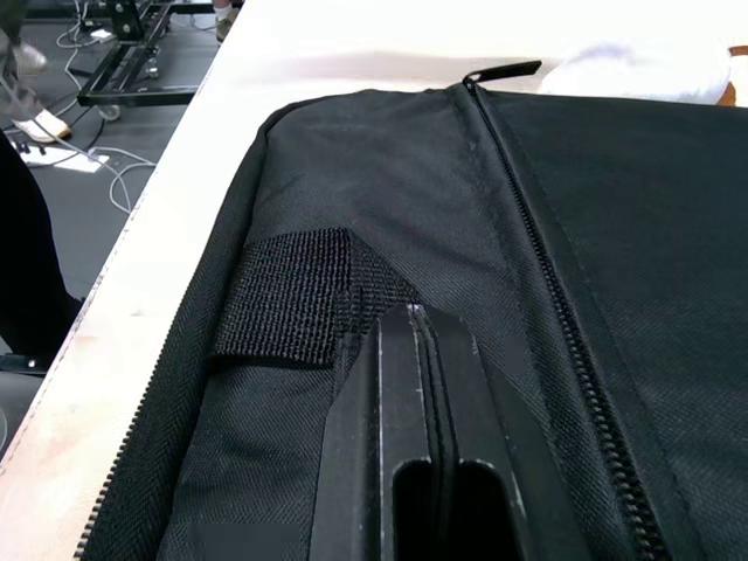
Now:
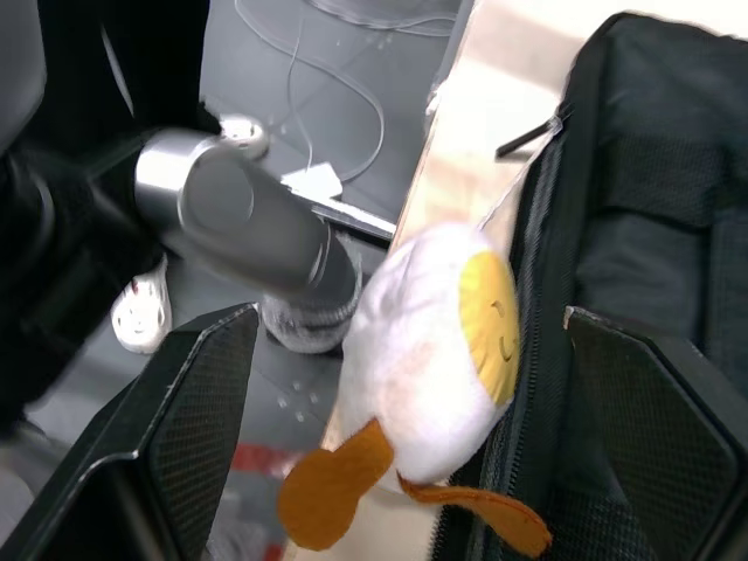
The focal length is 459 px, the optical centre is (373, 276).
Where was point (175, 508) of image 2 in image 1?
on the gripper
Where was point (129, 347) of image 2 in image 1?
out of view
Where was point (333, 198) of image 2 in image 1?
hidden
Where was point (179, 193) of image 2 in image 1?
out of view
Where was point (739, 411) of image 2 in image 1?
on the gripper
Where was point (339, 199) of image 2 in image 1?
hidden
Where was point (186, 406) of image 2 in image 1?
on the gripper
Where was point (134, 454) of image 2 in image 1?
on the gripper
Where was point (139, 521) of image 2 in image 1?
on the gripper
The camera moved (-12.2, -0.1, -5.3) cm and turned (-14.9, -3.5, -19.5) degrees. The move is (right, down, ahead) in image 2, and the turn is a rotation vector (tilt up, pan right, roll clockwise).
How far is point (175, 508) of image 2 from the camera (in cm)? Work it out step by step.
Same point in image 1: it moves with the camera, so can't triangulate
Depth ≈ 6.4 cm
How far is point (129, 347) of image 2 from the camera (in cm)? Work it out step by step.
Same point in image 1: out of view, so can't triangulate
Depth ≈ 85.4 cm
